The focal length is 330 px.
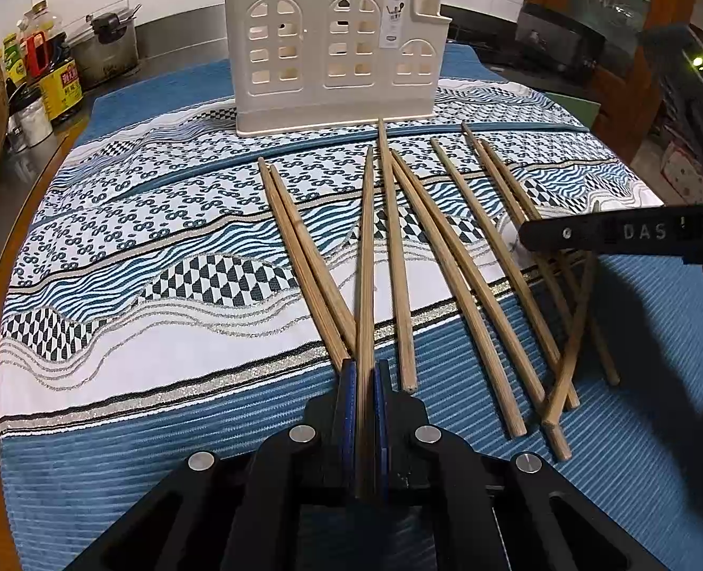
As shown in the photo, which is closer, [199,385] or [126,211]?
[199,385]

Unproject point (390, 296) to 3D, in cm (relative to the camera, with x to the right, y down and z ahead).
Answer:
(2.0, 0.6, 16.3)

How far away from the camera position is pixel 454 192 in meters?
0.220

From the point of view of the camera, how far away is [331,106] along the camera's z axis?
0.251 meters

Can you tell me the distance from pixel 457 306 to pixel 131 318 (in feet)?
0.565

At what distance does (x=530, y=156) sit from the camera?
0.875 ft

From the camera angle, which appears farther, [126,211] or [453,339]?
[126,211]

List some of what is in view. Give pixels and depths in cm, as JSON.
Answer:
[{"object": "cream utensil holder", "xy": [333, 50], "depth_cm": 21.0}, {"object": "patterned tablecloth", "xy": [150, 273], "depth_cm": 16.2}]

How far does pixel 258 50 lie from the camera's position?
0.194m

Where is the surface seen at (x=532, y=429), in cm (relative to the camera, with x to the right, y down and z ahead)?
(8.2, 6.6, 12.3)

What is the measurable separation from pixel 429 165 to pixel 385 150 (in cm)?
3.7

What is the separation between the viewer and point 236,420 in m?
0.122

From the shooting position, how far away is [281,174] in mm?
222

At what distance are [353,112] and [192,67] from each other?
0.330 m

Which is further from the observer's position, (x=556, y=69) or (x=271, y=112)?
(x=556, y=69)

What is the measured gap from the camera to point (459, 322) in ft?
0.511

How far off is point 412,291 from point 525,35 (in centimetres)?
120.7

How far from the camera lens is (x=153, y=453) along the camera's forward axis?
0.354 ft
